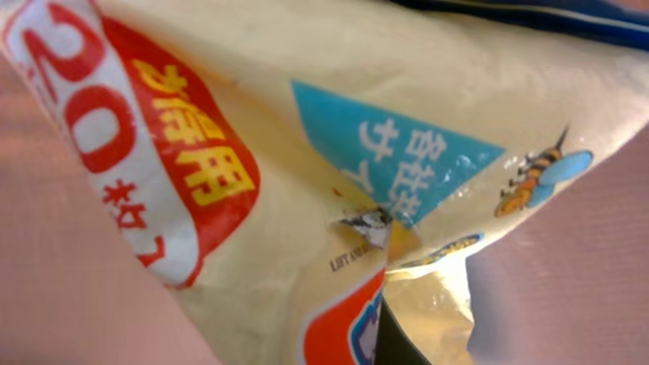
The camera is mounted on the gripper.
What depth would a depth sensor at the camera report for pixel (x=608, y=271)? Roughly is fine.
approximately 130mm
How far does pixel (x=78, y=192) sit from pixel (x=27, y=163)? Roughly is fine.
approximately 19mm
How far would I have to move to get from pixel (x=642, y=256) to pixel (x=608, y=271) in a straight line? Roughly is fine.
approximately 12mm
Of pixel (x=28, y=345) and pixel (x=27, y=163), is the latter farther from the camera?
no
